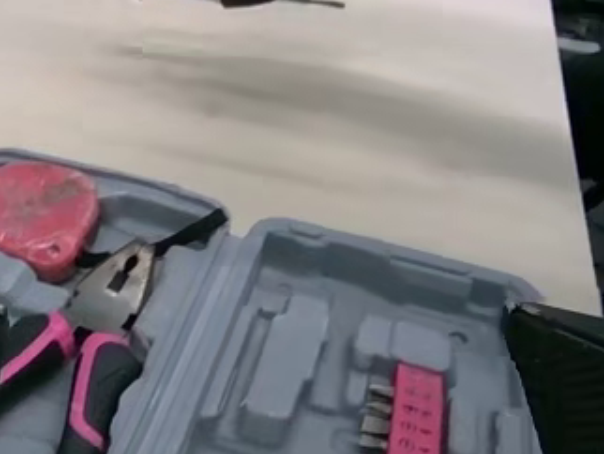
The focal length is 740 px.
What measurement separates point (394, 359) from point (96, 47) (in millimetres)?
292

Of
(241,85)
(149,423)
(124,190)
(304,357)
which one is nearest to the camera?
(149,423)

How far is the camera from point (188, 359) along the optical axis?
24.5 centimetres

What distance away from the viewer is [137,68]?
1.424 feet

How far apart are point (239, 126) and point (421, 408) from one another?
0.203 meters

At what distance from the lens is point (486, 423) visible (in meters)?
0.250

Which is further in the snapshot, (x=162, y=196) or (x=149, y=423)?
(x=162, y=196)

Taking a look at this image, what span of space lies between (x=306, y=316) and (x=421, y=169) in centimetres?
14.3

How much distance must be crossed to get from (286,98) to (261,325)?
188mm

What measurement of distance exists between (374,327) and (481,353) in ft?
0.134

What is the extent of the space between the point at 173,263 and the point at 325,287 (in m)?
0.062

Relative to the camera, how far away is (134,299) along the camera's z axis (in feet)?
0.875

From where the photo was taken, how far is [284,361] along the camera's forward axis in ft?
0.832

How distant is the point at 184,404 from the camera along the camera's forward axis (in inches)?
9.00

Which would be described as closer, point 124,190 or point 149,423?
point 149,423

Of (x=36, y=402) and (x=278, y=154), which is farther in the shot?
(x=278, y=154)

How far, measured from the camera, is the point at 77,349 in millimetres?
249

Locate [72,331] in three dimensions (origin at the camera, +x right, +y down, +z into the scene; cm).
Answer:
(-8.0, 3.6, 24.8)

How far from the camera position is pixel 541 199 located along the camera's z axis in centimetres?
38.4

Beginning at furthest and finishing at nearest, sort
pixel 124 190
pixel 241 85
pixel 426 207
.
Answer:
pixel 241 85 > pixel 426 207 > pixel 124 190

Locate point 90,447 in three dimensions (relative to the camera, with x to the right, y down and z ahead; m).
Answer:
(-0.064, 0.067, 0.214)

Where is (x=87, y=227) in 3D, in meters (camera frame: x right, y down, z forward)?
(-0.086, 0.000, 0.289)

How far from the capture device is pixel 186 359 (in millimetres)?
245
